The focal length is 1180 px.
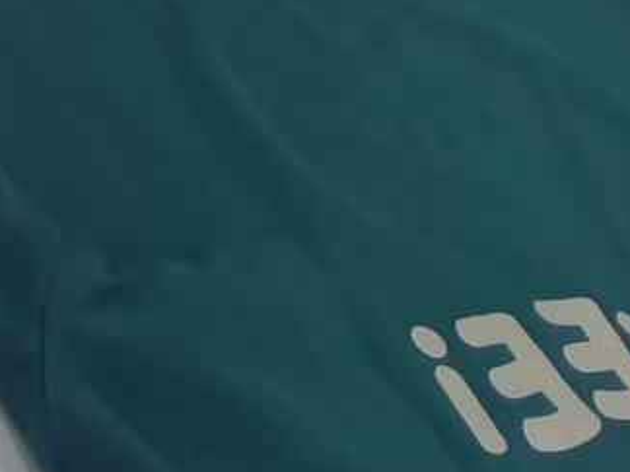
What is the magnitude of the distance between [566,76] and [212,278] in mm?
270

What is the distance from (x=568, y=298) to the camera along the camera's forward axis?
16.76 inches

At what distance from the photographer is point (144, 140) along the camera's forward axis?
38.2 cm

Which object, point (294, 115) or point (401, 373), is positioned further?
point (294, 115)

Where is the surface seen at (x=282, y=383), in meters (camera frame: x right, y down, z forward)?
(-0.009, 0.041, 0.327)

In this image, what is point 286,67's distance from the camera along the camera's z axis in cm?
45.3

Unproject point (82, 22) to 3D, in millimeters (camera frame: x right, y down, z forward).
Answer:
(-80, -74, 413)

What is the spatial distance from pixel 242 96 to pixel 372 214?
65 millimetres

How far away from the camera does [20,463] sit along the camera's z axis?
0.279 meters

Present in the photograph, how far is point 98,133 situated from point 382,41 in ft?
0.545

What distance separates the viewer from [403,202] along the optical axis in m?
0.423

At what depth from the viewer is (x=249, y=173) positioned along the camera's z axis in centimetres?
39.4

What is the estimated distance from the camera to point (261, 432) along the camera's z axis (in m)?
0.308

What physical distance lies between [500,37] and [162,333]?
0.292 metres

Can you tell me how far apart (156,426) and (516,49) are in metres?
0.321

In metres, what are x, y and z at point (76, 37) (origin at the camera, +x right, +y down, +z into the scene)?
(-0.080, -0.067, 0.405)

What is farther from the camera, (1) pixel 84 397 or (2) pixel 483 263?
(2) pixel 483 263

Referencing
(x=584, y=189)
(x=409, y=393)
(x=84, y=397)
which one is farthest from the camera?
(x=584, y=189)

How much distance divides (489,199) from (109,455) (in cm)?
22.0

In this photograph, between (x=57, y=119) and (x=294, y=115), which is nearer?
(x=57, y=119)

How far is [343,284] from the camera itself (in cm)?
37.3

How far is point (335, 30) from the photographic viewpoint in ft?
1.605

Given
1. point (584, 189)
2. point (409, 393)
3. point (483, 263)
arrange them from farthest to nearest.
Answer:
point (584, 189)
point (483, 263)
point (409, 393)
